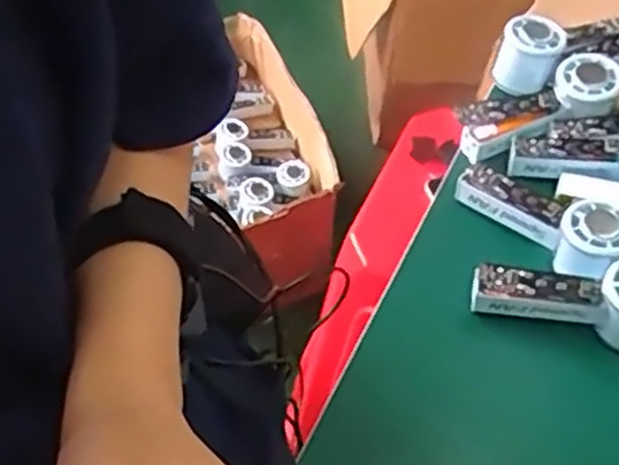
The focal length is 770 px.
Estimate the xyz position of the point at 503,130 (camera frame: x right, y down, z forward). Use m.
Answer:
(0.175, -0.092, 0.715)

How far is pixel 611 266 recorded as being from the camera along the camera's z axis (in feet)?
2.012

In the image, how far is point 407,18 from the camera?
4.941 ft

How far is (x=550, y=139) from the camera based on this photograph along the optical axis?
2.365ft

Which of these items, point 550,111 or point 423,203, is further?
point 423,203

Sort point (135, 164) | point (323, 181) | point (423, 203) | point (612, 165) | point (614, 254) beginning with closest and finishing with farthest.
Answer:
point (135, 164), point (614, 254), point (612, 165), point (423, 203), point (323, 181)

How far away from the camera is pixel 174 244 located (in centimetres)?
31.0

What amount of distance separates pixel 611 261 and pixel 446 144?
400mm

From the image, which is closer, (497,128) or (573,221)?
(573,221)

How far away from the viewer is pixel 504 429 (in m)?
0.678

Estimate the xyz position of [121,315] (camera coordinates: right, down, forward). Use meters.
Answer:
(-0.066, 0.029, 0.267)

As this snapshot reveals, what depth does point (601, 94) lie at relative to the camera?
719 millimetres

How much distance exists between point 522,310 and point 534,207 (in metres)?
0.089

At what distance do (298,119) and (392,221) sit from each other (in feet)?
1.662

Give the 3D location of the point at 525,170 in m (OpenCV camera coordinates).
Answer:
(0.195, -0.056, 0.718)

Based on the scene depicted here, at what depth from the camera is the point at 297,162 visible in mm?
1377

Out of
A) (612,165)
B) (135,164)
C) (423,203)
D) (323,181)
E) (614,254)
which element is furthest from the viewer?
(323,181)

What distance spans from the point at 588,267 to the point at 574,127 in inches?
6.03

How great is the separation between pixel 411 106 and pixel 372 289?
69.5 cm

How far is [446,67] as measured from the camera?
1482mm

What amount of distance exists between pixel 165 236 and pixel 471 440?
46.6cm

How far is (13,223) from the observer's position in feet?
0.778

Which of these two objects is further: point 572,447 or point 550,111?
point 550,111
